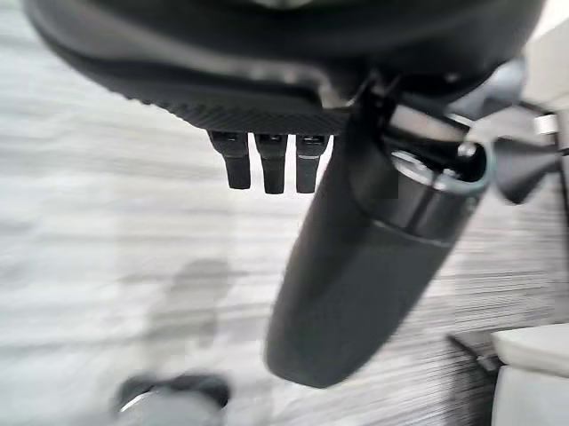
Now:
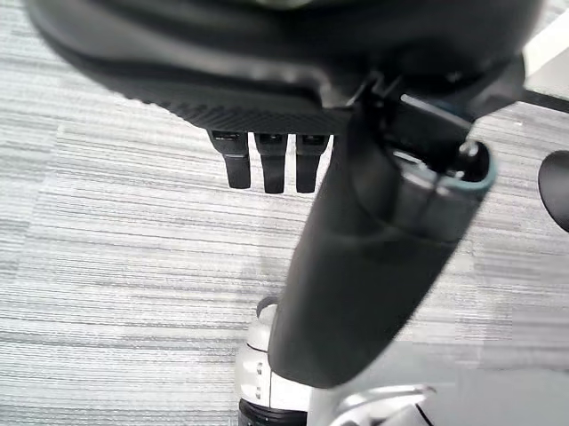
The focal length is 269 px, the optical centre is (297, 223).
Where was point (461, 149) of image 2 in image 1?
on the gripper
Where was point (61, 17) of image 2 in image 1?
on the gripper
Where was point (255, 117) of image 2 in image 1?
on the gripper
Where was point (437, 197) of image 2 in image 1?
on the gripper
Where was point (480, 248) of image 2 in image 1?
hidden
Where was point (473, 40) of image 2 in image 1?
on the gripper
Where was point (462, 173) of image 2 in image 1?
on the gripper
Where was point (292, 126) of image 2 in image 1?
on the gripper
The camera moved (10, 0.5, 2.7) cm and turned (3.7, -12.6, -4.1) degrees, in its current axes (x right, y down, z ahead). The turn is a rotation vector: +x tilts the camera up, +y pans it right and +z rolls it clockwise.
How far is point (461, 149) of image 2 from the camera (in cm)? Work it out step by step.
Match in image 1: it moves with the camera, so can't triangulate
Estimated depth: about 5.6 cm
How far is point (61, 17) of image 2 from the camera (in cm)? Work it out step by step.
Match in image 1: it moves with the camera, so can't triangulate
Estimated depth: about 4.1 cm
